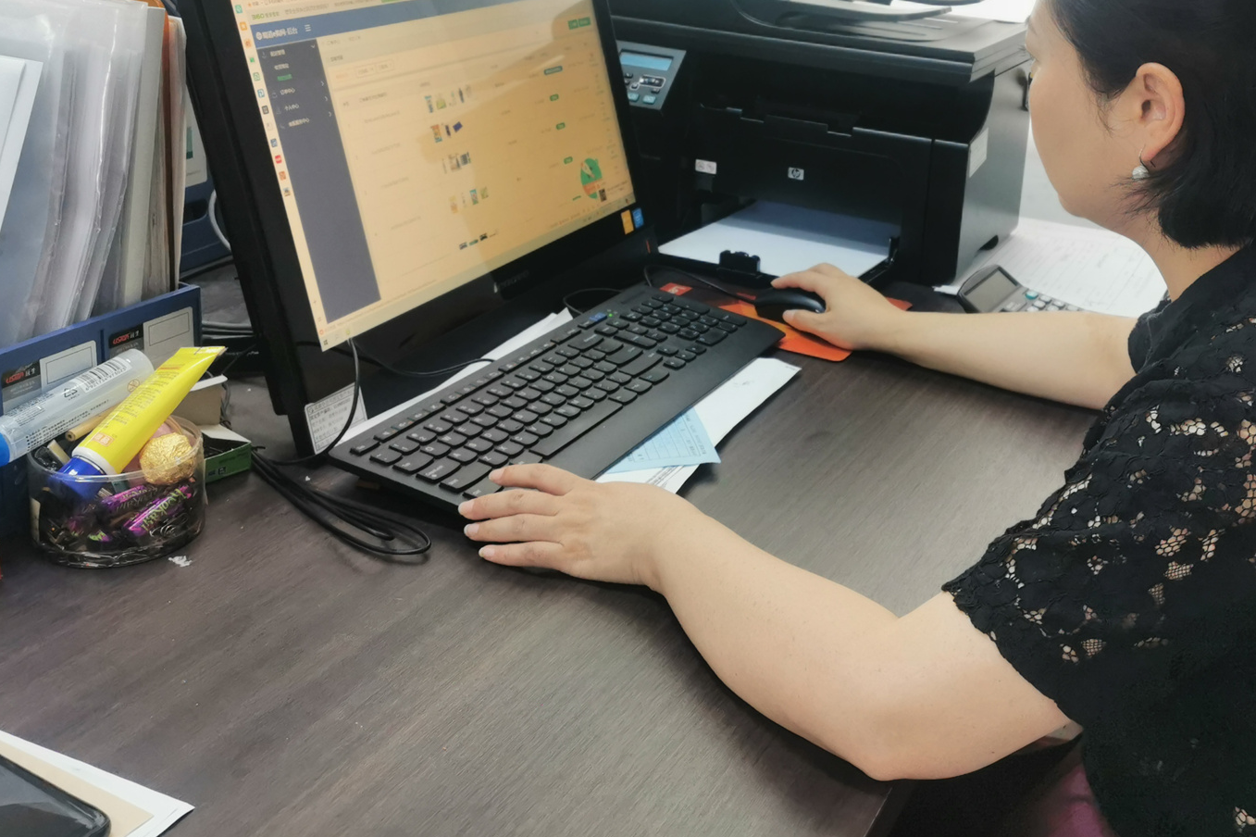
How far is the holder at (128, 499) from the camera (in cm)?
91.2
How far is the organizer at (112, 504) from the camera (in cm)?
91.2
